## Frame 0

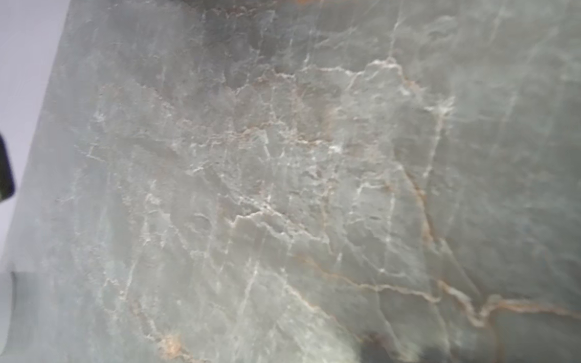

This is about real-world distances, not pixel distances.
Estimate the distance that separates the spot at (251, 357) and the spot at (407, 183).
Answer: 8.9 cm
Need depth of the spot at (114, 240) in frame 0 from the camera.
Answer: 24.1 cm
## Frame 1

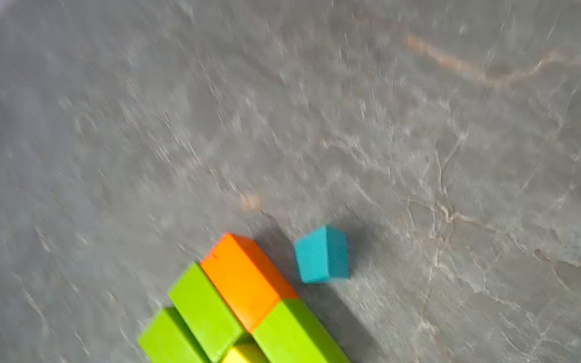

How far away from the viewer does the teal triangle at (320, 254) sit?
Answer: 23.8 cm
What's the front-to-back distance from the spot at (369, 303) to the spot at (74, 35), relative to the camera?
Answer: 22.8 cm
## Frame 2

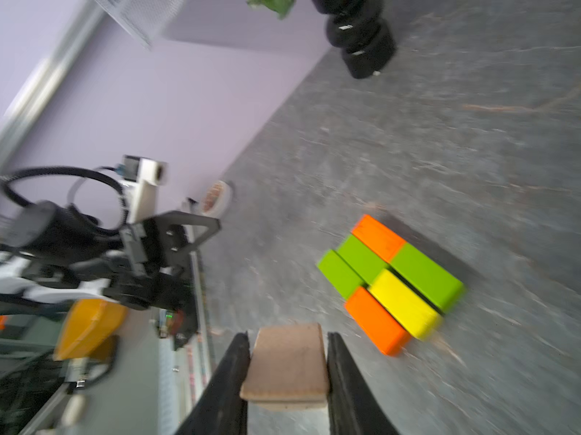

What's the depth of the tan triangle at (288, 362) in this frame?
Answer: 8.5 cm
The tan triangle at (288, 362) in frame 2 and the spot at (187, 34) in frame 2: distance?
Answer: 66.4 cm
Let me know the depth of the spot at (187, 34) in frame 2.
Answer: 53.2 cm
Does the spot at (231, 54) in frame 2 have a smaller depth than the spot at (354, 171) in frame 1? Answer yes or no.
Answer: No
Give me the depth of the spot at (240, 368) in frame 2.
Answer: 7.9 cm
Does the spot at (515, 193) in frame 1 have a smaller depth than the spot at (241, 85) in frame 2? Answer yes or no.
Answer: Yes
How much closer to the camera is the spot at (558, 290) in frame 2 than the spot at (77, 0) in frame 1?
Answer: 28.0 cm
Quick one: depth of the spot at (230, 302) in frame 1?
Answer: 25.7 cm
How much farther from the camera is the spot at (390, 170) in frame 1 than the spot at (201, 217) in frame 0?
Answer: 8.8 cm
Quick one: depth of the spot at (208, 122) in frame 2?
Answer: 64.2 cm
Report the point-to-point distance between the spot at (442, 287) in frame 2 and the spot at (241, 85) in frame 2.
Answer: 60.6 cm
